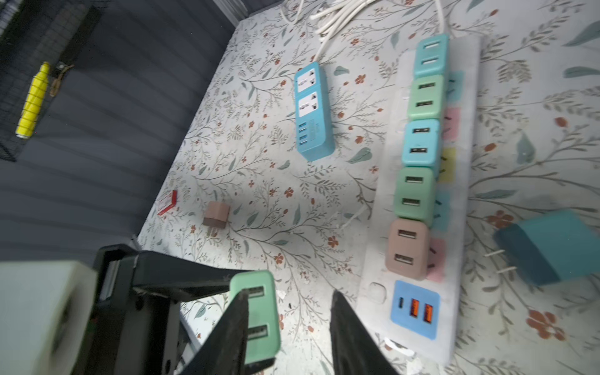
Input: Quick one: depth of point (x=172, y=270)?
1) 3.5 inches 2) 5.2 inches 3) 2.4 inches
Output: 2
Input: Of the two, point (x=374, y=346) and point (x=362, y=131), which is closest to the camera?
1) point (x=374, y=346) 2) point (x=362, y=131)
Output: 1
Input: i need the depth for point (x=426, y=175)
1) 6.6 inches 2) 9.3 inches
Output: 1
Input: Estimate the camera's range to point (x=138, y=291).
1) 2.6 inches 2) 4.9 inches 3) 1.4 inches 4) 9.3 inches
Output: 2
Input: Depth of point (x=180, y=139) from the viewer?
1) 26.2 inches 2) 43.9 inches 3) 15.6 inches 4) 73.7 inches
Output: 1
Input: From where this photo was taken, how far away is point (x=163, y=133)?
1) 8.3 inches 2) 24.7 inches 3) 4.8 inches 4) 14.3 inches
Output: 2
